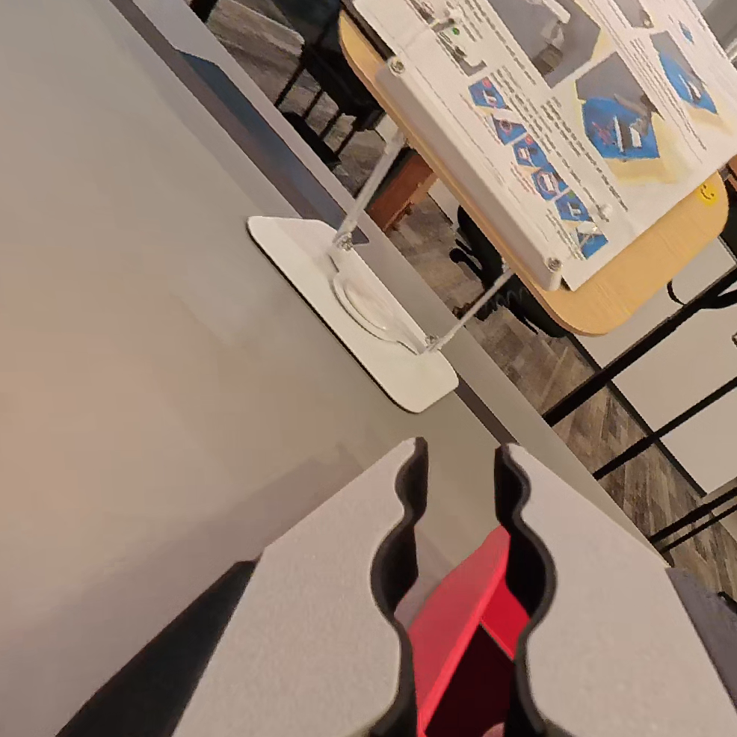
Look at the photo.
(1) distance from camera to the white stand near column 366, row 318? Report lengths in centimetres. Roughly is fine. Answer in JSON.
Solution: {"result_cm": 61}
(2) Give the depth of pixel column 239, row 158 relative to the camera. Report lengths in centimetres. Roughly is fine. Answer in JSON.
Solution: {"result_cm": 69}
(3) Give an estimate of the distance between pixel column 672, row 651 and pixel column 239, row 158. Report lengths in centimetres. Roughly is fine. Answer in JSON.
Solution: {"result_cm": 68}
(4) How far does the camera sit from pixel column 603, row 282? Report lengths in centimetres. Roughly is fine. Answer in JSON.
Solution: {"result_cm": 53}
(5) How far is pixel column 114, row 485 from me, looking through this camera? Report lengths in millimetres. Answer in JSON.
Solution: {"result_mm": 308}
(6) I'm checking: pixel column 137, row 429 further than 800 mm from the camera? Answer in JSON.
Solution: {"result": false}
